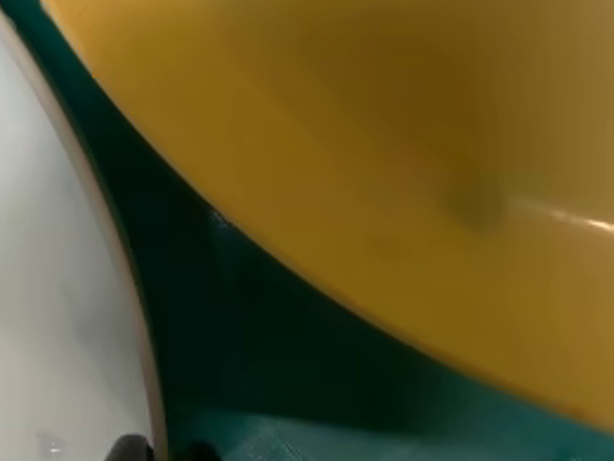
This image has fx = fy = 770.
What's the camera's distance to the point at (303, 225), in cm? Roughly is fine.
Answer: ~8 cm.
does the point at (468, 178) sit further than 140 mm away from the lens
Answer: No.
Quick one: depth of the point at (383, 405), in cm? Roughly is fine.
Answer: ~11 cm.
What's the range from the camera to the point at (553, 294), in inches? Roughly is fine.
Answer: ~3 in.
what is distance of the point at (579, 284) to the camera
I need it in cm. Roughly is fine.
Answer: ~9 cm.
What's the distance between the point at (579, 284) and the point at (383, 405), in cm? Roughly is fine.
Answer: ~3 cm.
